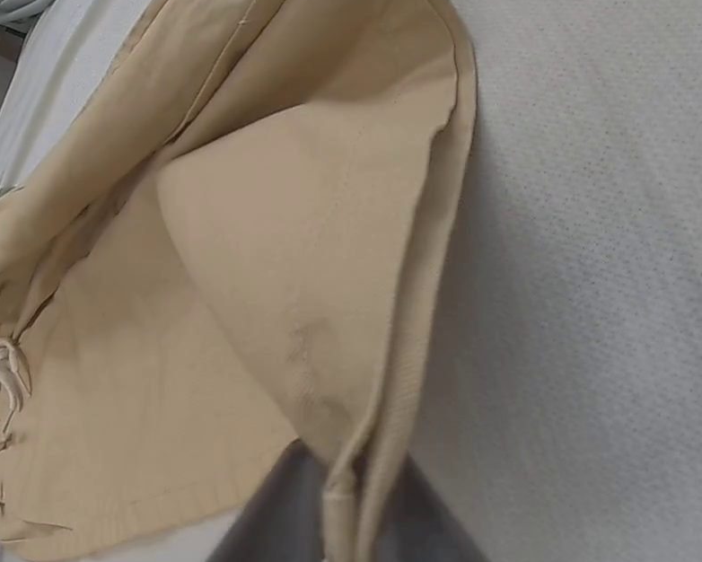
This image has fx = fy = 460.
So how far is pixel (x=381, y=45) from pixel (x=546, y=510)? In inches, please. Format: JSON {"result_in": 5.1}
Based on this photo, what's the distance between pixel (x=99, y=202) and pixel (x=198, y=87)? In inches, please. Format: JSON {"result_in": 3.6}
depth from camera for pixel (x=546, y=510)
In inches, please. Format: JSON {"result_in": 3.7}
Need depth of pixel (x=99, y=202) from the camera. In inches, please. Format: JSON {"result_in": 7.9}
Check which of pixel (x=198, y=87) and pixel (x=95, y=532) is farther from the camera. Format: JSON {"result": "pixel (x=95, y=532)"}
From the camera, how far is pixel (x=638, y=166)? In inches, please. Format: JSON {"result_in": 3.6}
